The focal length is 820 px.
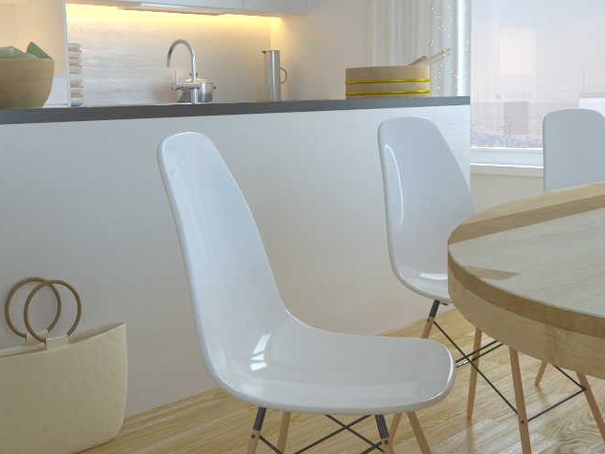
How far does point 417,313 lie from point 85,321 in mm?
1618

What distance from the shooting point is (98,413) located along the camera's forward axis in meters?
2.28

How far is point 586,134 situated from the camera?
2.79 meters

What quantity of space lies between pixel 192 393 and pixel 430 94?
2828 mm

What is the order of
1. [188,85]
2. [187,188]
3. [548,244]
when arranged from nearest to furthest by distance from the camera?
[548,244], [187,188], [188,85]

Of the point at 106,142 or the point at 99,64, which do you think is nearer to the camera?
the point at 106,142

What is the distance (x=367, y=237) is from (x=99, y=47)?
8.44 ft

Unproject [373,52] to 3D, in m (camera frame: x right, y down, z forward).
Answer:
(0.46, -1.12, 5.23)

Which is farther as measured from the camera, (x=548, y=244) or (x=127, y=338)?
(x=127, y=338)

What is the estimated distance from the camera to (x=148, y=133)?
247 cm

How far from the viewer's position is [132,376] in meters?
2.52

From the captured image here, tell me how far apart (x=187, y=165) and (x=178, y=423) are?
1205 mm

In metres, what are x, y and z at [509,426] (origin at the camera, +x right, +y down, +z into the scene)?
(0.60, 0.57, 2.42)

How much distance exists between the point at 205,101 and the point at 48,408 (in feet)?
11.0

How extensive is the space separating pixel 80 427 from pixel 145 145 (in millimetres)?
838

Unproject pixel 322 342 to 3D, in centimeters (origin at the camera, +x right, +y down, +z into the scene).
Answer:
(4, 23, 167)

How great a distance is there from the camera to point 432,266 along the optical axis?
7.31ft

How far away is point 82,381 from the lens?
2227 millimetres

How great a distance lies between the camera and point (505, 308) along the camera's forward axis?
3.22 feet

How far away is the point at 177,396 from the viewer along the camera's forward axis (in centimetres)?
265

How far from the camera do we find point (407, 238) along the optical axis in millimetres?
2171

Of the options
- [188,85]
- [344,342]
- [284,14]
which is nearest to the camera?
[344,342]

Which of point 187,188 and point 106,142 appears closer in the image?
point 187,188
